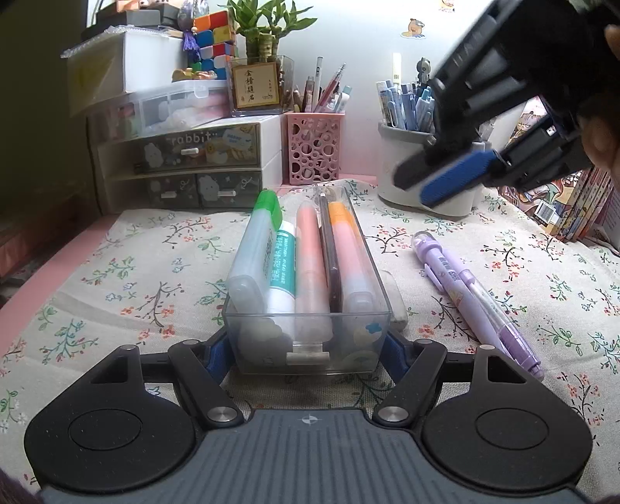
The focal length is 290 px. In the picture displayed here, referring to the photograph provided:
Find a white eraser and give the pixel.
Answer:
(395,299)

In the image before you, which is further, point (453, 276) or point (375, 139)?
point (375, 139)

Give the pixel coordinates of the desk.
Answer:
[58, 264]

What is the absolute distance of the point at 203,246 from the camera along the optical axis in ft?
0.781

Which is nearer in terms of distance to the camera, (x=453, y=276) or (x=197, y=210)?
(x=453, y=276)

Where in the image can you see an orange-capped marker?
[347, 248]

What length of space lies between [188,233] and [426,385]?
0.247 meters

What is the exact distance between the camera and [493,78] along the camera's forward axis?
0.264 ft

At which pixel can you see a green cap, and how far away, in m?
(267,201), 0.175 m

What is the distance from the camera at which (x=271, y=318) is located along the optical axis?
0.108 metres

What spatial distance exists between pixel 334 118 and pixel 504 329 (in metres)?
0.299

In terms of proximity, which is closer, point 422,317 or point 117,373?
point 117,373

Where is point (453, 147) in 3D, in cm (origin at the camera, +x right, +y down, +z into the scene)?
(6.9, -5.5, 11.9)

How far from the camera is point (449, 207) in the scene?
0.287 m

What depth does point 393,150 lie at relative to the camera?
0.944ft

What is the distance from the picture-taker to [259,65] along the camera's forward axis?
0.933 ft

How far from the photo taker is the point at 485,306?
0.519ft

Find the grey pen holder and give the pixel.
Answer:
(402,155)

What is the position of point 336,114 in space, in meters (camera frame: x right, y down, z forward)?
(0.033, -0.179, 0.321)

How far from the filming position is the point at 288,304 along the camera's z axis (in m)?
0.120

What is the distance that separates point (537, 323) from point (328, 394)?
15.8cm

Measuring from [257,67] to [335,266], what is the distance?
0.944ft

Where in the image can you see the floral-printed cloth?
[155, 279]
